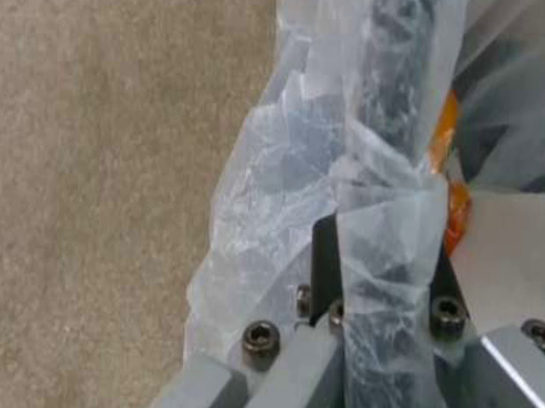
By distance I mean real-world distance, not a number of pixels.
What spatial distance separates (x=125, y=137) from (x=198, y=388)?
12.81 inches

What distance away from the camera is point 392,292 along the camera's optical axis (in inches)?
3.33

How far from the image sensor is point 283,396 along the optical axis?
0.075 meters

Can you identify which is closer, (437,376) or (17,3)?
(437,376)

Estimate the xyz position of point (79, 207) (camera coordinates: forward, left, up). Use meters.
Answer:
(0.367, 0.154, -0.002)

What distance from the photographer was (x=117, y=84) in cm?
38.7

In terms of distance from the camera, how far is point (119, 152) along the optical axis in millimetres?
375

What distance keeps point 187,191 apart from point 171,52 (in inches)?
3.81

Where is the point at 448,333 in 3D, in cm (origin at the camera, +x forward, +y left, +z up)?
(9.1, -3.9, -2.2)

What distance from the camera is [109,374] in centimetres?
34.1

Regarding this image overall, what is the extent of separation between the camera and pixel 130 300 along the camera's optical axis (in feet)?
1.151

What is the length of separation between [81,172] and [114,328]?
101mm

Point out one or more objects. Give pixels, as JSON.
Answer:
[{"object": "orange wrapper", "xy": [445, 146]}]

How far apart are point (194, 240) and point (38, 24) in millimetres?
201

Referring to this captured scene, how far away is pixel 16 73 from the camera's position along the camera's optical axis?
39.0cm

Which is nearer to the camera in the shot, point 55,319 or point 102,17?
point 55,319

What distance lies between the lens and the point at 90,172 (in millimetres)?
372

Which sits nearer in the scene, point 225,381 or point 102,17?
point 225,381
